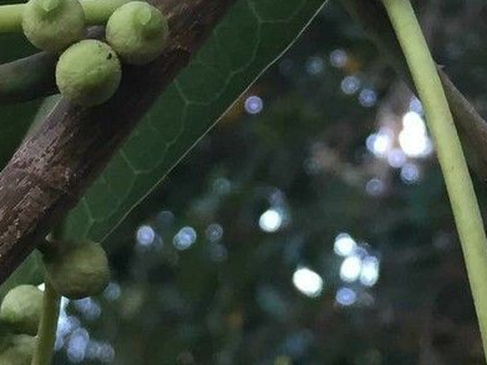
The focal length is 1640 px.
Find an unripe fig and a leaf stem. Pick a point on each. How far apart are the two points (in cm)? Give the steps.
Unripe fig: pixel (89, 72), depth ≈ 25.6 cm
Leaf stem: pixel (451, 173), depth ≈ 26.8 cm
Gap in the image plane ≈ 6.1 cm
Depth gap = 26.8 − 25.6 = 1.2 cm
Distance = √(gap in the image plane² + depth gap²) = √(6.1² + 1.2²) = 6.2 cm
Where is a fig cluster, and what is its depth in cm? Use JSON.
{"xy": [92, 55], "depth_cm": 25.7}
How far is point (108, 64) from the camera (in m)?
0.259
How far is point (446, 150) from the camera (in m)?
0.270
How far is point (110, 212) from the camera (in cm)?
38.6
